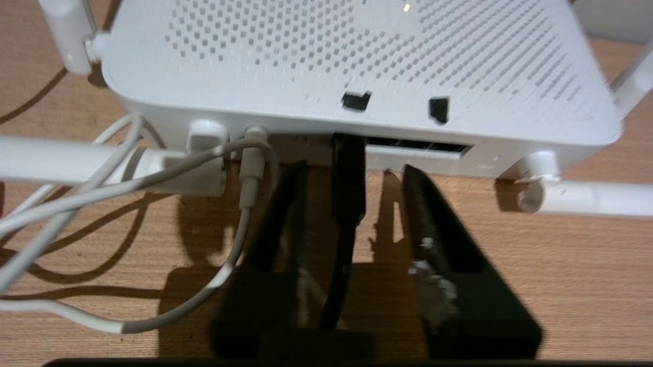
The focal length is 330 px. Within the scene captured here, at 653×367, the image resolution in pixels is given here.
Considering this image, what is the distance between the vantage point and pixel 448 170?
14.4 cm

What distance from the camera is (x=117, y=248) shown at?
0.381 ft

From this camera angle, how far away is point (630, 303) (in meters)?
0.14

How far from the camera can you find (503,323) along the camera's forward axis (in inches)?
2.84

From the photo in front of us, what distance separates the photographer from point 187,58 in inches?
4.40

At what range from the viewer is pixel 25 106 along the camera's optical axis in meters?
0.13

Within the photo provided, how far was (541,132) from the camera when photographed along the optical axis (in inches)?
4.89

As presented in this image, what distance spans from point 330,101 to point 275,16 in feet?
0.14

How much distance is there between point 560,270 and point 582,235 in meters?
0.02

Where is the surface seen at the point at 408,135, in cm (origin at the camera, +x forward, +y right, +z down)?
(12.0, 3.0, -1.9)

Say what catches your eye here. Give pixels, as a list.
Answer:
- black ethernet cable (349, 173)

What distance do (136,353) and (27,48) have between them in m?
0.14

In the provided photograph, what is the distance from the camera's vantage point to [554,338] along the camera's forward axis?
0.419 ft

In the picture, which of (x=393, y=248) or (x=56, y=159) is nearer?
(x=56, y=159)

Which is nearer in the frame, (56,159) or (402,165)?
(56,159)

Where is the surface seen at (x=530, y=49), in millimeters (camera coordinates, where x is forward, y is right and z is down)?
(140, 87, -59)

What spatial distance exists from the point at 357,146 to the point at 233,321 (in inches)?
2.82
